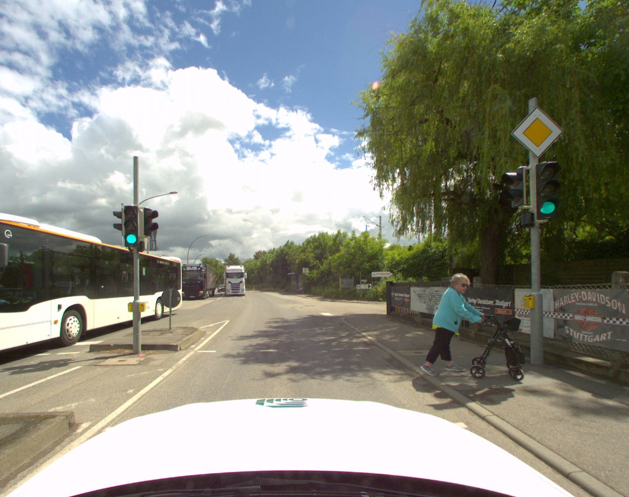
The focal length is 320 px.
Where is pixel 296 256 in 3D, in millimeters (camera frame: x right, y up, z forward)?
(-3060, -1320, 51225)

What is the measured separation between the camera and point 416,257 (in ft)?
112

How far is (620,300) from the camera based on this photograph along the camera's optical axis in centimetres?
459

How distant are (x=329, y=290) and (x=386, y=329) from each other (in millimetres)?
24534

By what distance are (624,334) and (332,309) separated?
47.7 feet

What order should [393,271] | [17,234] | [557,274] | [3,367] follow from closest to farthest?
1. [3,367]
2. [17,234]
3. [557,274]
4. [393,271]

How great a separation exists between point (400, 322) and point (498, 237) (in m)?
8.85

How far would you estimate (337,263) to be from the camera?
34.4 meters

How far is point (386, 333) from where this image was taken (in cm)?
883

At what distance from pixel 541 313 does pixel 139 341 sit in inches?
303

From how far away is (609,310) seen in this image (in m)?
4.70

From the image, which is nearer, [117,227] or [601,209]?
[117,227]

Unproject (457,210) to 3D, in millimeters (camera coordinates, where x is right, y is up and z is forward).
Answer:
(6822, 1720, 16585)

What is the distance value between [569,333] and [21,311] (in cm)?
993

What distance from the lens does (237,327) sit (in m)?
10.5

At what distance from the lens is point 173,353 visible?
634 cm

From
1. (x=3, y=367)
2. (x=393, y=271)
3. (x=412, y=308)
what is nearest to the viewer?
(x=3, y=367)

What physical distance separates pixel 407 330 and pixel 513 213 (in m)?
10.4

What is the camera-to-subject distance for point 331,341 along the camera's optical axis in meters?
7.92

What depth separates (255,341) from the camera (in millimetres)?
7780

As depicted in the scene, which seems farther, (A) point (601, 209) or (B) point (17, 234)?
(A) point (601, 209)

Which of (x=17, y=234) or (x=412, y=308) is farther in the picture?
(x=412, y=308)

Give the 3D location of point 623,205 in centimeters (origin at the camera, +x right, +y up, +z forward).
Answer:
(1258, 164, 1489)
